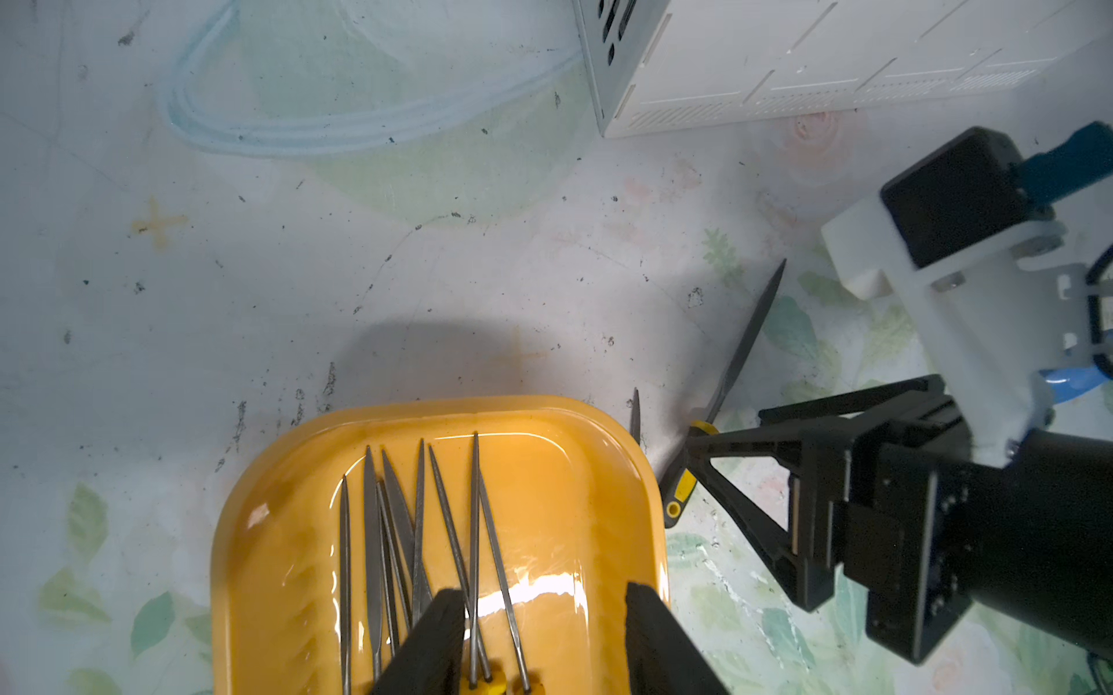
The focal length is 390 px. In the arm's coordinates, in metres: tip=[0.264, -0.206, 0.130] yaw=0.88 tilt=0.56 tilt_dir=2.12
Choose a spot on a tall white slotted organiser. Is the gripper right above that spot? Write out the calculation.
Tall white slotted organiser: at (690, 63)
Going straight down, the gripper lands at: (500, 484)
Gap right in the picture ≈ 0.086 m
Gap up in the picture ≈ 0.193 m
Picture right, in the arm's axes = (cos(yaw), sin(yaw)) = (cos(0.88), sin(0.88)) = (0.637, 0.771)
Picture up, in the arm's axes = (-sin(yaw), cos(yaw)) = (-0.771, 0.637)
Move = gap right * picture right + gap up * picture up = 0.086 * (0.637, 0.771) + 0.193 * (-0.771, 0.637) = (-0.094, 0.189) m
Goal = tip + move = (0.264, -0.206) + (-0.094, 0.189) = (0.170, -0.017) m
Distance to move = sqrt((-0.094)^2 + 0.189^2) = 0.211 m
Lined up (within 0.02 m)? 0.211 >= 0.02, so no
